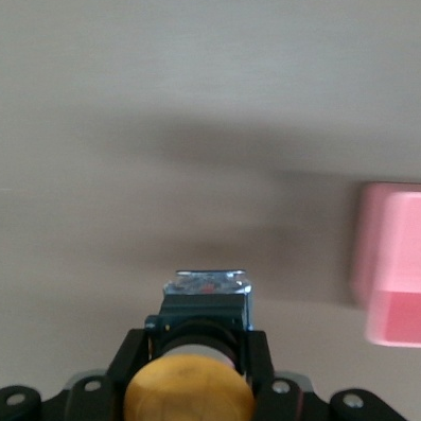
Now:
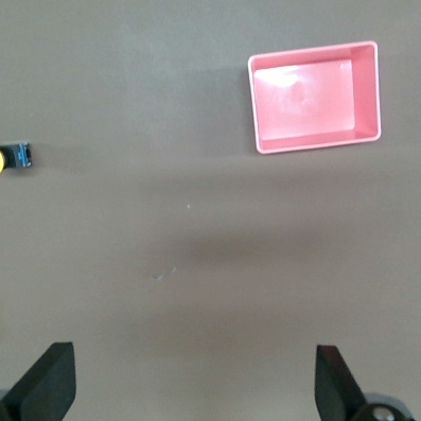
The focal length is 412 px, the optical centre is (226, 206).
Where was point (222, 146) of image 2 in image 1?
[302, 287]
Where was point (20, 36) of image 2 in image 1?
[10, 63]
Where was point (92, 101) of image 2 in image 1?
[112, 186]
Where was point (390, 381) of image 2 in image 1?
out of view
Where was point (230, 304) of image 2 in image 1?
out of view
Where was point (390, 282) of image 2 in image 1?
out of view
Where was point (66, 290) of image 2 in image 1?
out of view
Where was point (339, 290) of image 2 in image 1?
out of view
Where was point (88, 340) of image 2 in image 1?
out of view
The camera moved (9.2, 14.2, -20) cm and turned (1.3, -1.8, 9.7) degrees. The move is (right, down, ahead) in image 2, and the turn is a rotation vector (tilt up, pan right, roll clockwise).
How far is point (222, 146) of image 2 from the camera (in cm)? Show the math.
In image 1: (302, 287)
Lens distortion: small
With the camera's turn undone = (302, 287) rotated by (-1.3, 1.8, -9.7) degrees = (329, 282)
Disparity in y = 282 - 146 = 136 px
Pixels from centre = 282 - 206 = 76 px
Depth = (focal length · move down - pixels from centre · move ahead) / disparity = (412 · 14.2 - 76 · (-20)) / 136 = (5850.4 - (-1520)) / 136 = 7370.4 / 136 = 54.2 cm
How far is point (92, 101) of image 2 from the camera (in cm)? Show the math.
In image 1: (112, 186)
Lens distortion: small
With the camera's turn undone = (112, 186) rotated by (-1.3, 1.8, -9.7) degrees = (125, 214)
Disparity in y = 214 - 101 = 113 px
Pixels from centre = 214 - 206 = 8 px
Depth = (focal length · move down - pixels from centre · move ahead) / disparity = (412 · 14.2 - 8 · (-20)) / 113 = (5850.4 - (-160)) / 113 = 6010.4 / 113 = 53.2 cm
